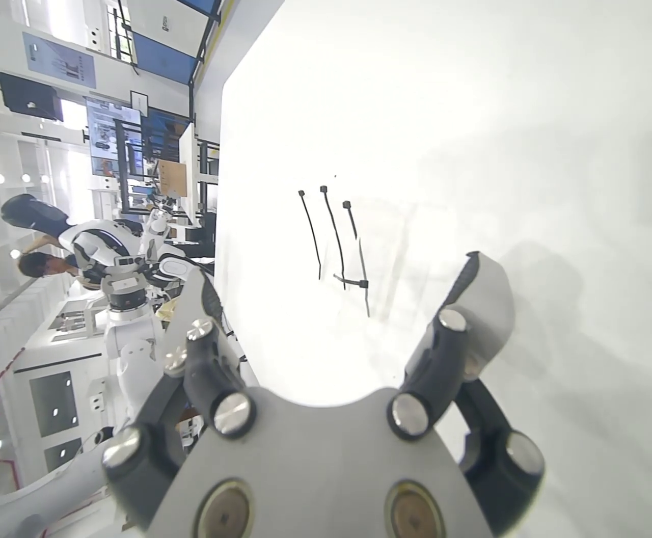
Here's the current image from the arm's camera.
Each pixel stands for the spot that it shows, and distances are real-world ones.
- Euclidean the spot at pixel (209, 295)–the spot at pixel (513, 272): 0.148m
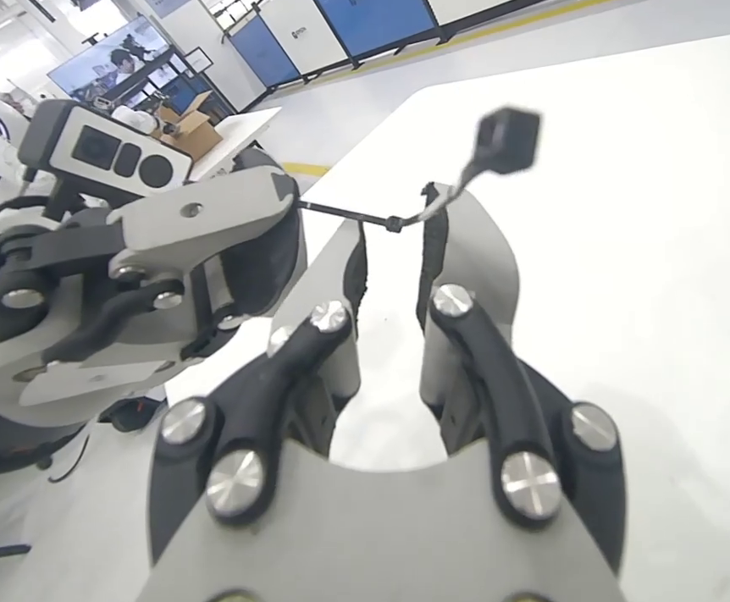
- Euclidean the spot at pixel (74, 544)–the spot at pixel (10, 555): 0.433m
